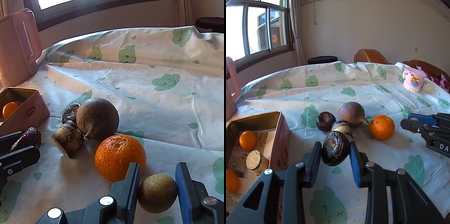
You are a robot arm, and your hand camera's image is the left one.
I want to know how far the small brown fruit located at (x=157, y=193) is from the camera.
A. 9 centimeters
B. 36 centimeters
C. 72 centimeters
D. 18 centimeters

A.

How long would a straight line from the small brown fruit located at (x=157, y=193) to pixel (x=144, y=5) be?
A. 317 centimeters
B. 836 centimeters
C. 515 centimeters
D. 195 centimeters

D.

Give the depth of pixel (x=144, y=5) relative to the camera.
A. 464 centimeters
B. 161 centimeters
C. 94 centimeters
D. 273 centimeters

B.

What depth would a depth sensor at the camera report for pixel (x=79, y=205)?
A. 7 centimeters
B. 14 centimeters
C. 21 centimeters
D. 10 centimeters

B.

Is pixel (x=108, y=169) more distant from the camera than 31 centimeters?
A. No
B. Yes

A.

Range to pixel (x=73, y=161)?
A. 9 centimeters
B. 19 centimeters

B.

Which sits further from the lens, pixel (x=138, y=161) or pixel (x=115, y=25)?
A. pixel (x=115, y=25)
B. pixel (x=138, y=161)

A.

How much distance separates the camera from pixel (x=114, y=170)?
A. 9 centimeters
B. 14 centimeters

B.

